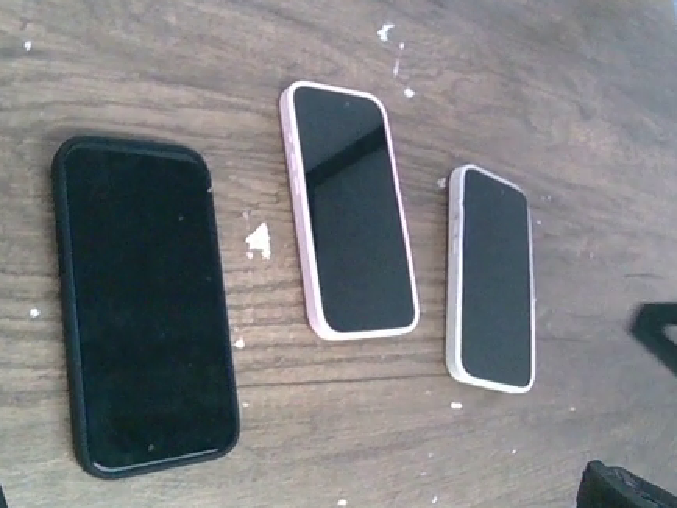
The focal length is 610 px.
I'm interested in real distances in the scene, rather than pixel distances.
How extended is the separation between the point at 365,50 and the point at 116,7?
172 mm

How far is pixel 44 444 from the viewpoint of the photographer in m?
0.24

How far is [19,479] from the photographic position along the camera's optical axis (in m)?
0.23

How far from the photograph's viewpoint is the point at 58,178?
0.849ft

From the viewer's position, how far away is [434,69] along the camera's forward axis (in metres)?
0.46

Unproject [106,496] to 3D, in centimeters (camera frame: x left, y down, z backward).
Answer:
(9.9, 10.3, -24.8)

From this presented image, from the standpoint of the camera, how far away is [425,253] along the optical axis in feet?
1.34

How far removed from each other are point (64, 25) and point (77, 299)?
13.8 centimetres

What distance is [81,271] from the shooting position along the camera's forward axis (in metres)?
0.25

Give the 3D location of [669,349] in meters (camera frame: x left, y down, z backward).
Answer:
(-0.141, 0.041, -0.271)

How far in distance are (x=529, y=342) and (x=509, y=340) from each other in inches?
0.88

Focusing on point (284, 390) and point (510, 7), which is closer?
point (284, 390)

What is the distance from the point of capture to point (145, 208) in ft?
0.92

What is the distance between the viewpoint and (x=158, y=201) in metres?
0.28

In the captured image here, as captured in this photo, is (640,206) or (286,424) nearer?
(286,424)

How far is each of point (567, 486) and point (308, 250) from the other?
0.27m

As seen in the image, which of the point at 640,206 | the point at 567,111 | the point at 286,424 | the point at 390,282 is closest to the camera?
the point at 286,424

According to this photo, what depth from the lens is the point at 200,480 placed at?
0.28 m

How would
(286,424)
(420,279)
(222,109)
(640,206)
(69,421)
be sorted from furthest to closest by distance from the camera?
(640,206) → (420,279) → (222,109) → (286,424) → (69,421)

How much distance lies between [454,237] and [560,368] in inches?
5.57

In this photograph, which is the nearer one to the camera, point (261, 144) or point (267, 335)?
point (267, 335)

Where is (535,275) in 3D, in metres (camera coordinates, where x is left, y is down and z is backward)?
(-0.149, 0.017, -0.477)

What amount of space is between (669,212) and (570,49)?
0.20 m
